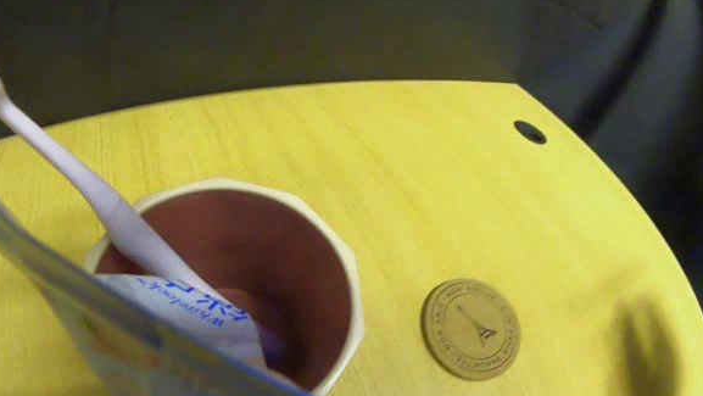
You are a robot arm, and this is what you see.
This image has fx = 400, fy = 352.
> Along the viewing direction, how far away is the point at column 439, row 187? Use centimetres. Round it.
38 centimetres
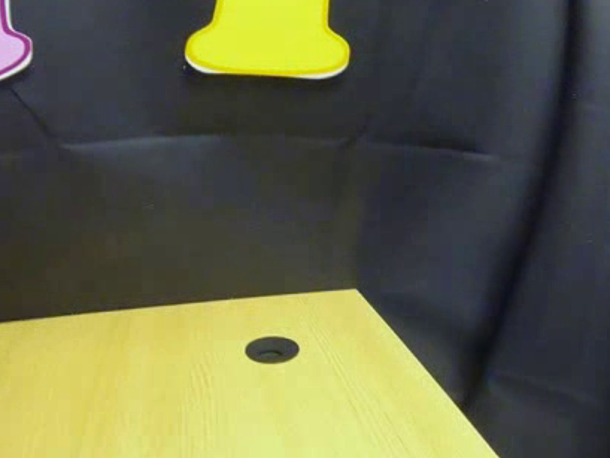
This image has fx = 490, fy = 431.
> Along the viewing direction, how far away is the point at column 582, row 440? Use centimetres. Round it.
46 centimetres
